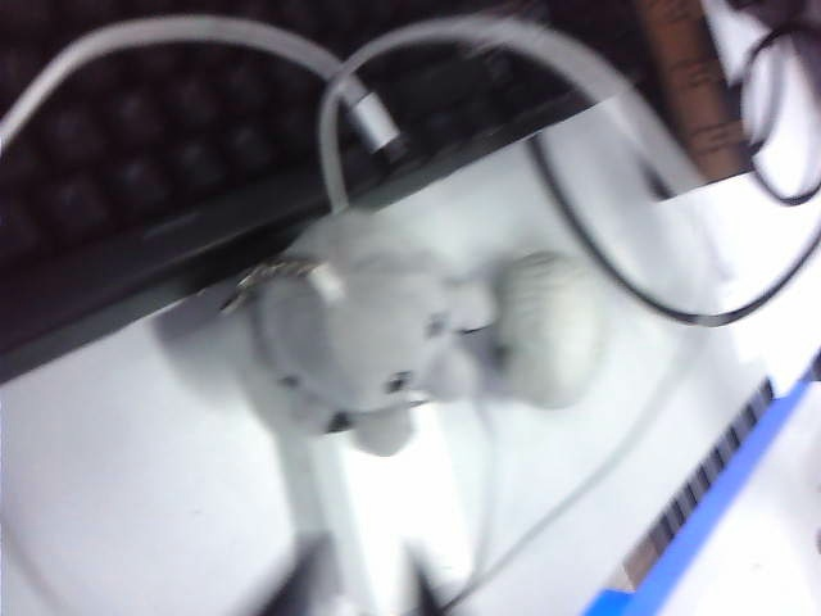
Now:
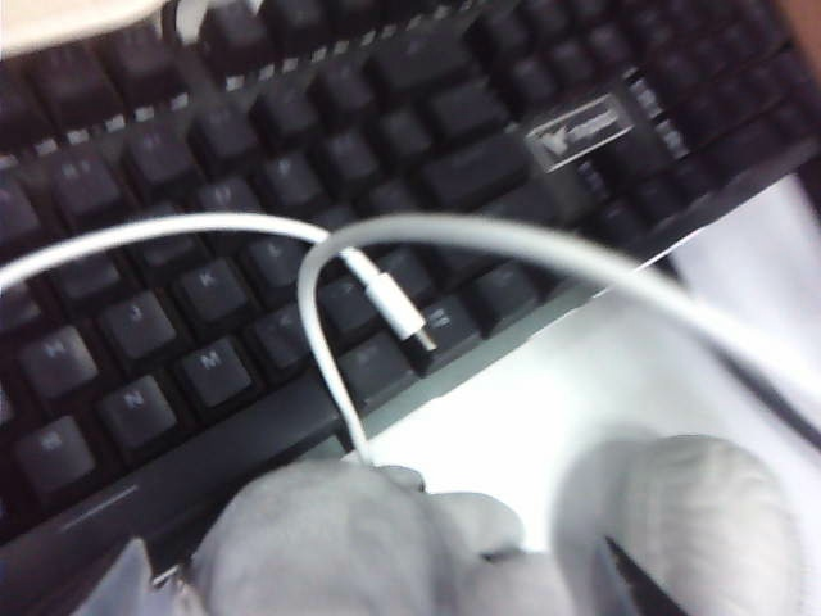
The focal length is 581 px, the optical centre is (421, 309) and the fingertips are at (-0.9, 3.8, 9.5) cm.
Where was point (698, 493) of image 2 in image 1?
[547, 277]
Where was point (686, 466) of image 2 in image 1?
[541, 264]
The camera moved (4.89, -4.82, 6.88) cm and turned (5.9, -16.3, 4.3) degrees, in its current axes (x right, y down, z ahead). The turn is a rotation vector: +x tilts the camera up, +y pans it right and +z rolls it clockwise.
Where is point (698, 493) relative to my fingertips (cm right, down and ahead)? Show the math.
Same point in image 1: (547, 277)
Lens distortion: small
Corrected for the turn = (547, 277) rotated by (-5.9, 16.3, -4.3) degrees = (736, 320)
Shift in y = 320 - 493 = -173 px
Pixels from centre = 320 - 309 = 11 px
Depth = (focal length · move down - pixels from centre · move ahead) / shift = (581 · (-4.82) - 11 · 6.88) / (-173) = (-2800.42 - 75.68) / (-173) = -2876.1 / (-173) = 16.6 cm
Right of the camera = (x - centre x) · depth / focal length = (698 - 421) · 16.6 / 581 = 7.9 cm
Down from the camera = (y - centre y) · depth / focal length = (493 - 309) · 16.6 / 581 = 5.3 cm
Offset = (right, down, depth) - fingertips = (7.9, 5.3, 16.6) - (-0.9, 3.8, 9.5) = (8.8, 1.5, 7.1) cm
Between the fingers? no
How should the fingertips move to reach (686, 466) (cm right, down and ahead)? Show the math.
Same point in image 1: (541, 264)
Lens distortion: small
Corrected for the turn = (541, 264) rotated by (-5.9, 16.3, -4.3) degrees = (727, 306)
Shift in y = 306 - 466 = -160 px
Pixels from centre = 306 - 309 = -3 px
Depth = (focal length · move down - pixels from centre · move ahead) / shift = (581 · (-4.82) - (-3) · 6.88) / (-160) = (-2800.42 - (-20.64)) / (-160) = -2779.78 / (-160) = 17.4 cm
Right of the camera = (x - centre x) · depth / focal length = (686 - 421) · 17.4 / 581 = 7.9 cm
Down from the camera = (y - centre y) · depth / focal length = (466 - 309) · 17.4 / 581 = 4.7 cm
Offset = (right, down, depth) - fingertips = (7.9, 4.7, 17.4) - (-0.9, 3.8, 9.5) = (8.8, 0.9, 7.9) cm
Between the fingers? no
